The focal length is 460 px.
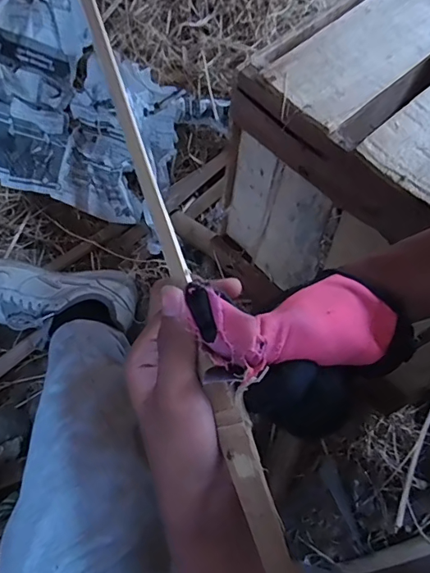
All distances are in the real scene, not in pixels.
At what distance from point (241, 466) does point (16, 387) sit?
59.9cm

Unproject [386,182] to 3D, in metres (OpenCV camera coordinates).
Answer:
(0.151, -0.089, 0.430)

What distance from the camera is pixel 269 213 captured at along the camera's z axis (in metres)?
0.615

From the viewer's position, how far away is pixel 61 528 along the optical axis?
0.455 m

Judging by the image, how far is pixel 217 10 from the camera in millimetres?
945

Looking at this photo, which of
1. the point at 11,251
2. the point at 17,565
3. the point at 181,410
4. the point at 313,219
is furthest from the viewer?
the point at 11,251

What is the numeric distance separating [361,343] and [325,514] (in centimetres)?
50.5

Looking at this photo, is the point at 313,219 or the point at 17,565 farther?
the point at 313,219

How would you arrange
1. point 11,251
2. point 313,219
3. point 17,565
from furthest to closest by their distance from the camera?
point 11,251 → point 313,219 → point 17,565

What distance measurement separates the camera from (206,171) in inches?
35.47

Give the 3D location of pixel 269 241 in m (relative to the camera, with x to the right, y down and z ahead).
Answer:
(0.074, -0.058, 0.654)

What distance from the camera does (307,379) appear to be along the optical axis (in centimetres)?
26.3

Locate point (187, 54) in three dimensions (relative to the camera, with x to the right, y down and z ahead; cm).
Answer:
(-5.5, -43.3, 93.0)

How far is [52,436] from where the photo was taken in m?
0.531

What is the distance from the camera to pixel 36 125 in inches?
34.21

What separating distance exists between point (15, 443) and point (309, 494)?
0.440 meters

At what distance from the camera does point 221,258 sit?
2.410ft

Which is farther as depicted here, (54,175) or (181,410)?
(54,175)

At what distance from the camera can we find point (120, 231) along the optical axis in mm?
838

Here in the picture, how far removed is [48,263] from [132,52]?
0.427m

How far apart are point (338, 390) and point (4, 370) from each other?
0.634m

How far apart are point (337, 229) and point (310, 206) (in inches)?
1.62
